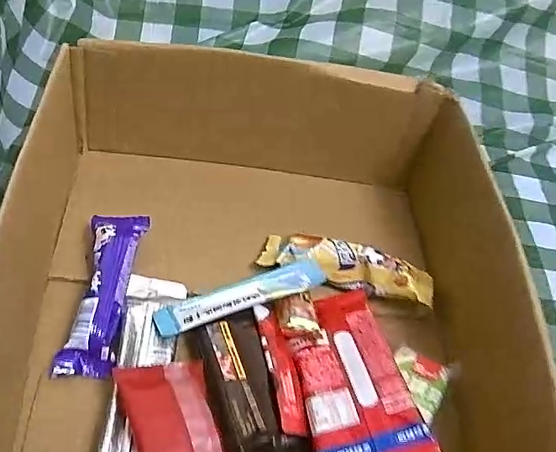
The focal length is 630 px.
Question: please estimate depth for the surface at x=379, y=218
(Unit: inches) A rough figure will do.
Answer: 19 in.

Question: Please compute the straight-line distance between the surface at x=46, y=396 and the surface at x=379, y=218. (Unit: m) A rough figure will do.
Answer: The distance is about 0.28 m.

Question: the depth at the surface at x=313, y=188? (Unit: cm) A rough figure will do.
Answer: 50 cm.

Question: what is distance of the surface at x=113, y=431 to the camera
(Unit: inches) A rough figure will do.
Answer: I'd say 12 in.

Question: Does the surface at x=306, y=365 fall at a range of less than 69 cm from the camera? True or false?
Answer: True

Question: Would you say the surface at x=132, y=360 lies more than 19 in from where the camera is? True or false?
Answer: False

